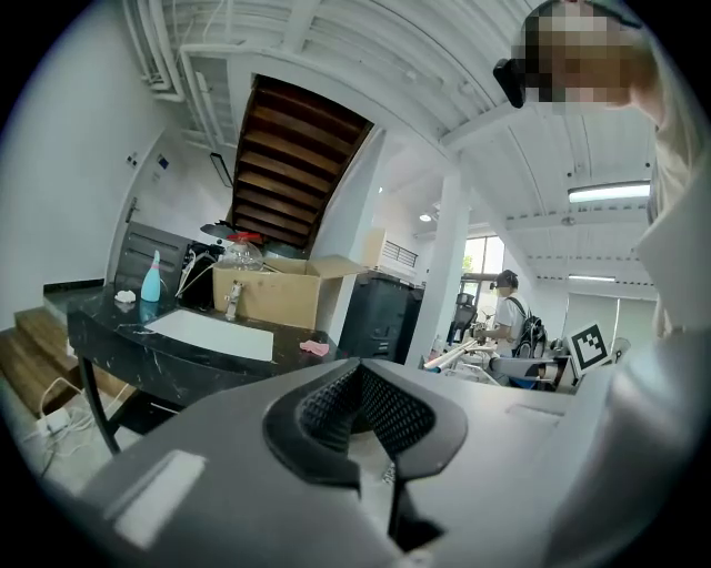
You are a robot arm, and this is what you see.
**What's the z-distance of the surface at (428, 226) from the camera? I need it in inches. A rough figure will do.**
278 inches.

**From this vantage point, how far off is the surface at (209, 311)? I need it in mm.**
It's about 616 millimetres away.

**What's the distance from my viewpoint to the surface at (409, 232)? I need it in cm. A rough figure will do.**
Around 675 centimetres.

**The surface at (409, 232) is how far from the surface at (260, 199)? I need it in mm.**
Best guess: 6005 millimetres.

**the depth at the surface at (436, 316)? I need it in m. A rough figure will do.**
About 1.37 metres from the camera.

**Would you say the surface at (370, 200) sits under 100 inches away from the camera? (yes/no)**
yes

